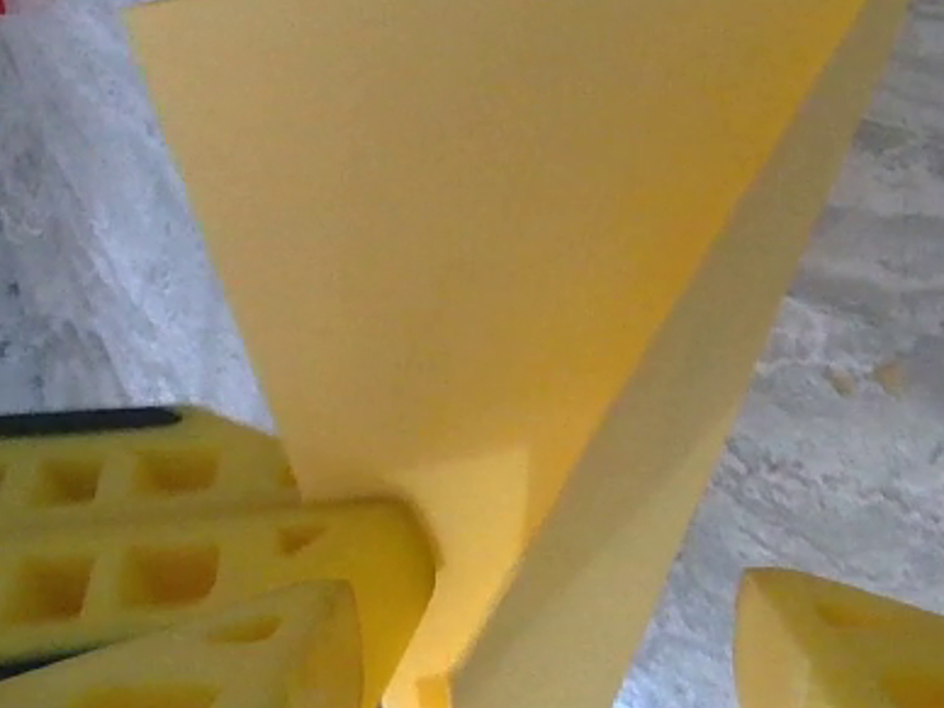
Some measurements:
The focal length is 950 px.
Q: Based on the wrist camera image, which vertical direction must the end effector shift to point directly at the paper near (512, 164)? Answer in a sentence. Answer: For pointing at the paper near (512, 164), the required shift in the wrist image is up.
What's the approach distance from the fingertips to the paper near (512, 164) in mm? Answer in a sentence. Answer: To be level with the paper near (512, 164), the gripper must still advance 18 mm.
What is the lateral distance, with direction, from the gripper tips to the paper near (512, 164) in mm? Answer in a sentence. Answer: To be in line with the paper near (512, 164), the fingertips should slide 4 mm left.
